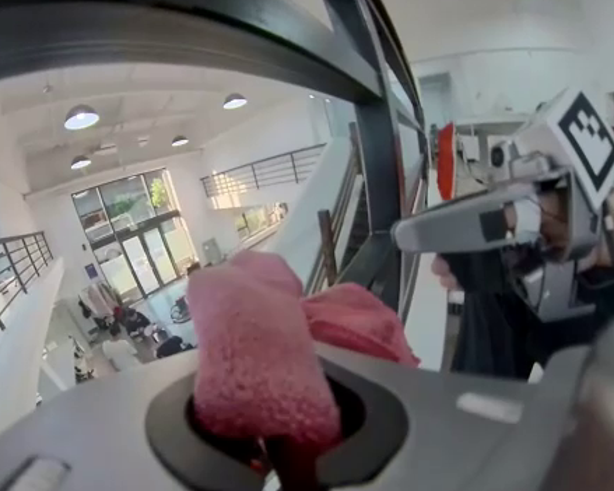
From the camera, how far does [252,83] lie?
13.448 feet

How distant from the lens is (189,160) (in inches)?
245.44

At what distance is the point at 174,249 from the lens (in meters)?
6.417

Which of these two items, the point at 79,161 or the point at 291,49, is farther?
the point at 79,161

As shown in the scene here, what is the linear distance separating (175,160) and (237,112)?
2757mm

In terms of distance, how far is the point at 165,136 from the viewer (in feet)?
16.495

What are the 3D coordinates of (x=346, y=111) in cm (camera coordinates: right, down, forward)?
(103.6, -316.4, 455.0)

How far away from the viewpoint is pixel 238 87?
163.96 inches

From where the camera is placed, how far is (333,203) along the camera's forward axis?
329.1 centimetres

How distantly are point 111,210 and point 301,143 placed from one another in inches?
236.15

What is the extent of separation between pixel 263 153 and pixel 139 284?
5.899 m

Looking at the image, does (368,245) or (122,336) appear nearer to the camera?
(368,245)

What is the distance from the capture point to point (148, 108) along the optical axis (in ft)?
12.258

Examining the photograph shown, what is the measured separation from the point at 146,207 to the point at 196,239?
2.078 m

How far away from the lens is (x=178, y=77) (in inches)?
125.13

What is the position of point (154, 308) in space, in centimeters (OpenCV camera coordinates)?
(-456.4, 201.8, 524.6)

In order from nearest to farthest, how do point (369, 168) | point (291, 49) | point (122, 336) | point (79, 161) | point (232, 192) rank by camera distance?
point (291, 49) < point (369, 168) < point (79, 161) < point (122, 336) < point (232, 192)

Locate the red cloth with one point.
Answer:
(255, 356)
